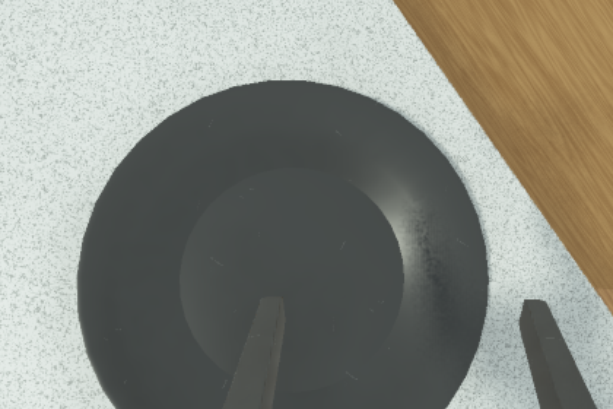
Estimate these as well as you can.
How far do I need to slide sideways to line up with the plate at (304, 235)?
A) right 50 millimeters
B) left 50 millimeters

B

how far sideways is the surface at (498, 187) from the tool tip
A) right 75 millimeters
B) left 75 millimeters

A

For alignment with the surface at (178, 181), is a left correction of the hand required?
A) No
B) Yes

B

How much approach distance remains between the fingertips and the plate?
A) 231 millimeters
B) 330 millimeters
C) 162 millimeters

C

In the direction the fingers point, how far is the surface at (178, 181) ahead of the jaws?
A) 165 millimeters
B) 331 millimeters

A

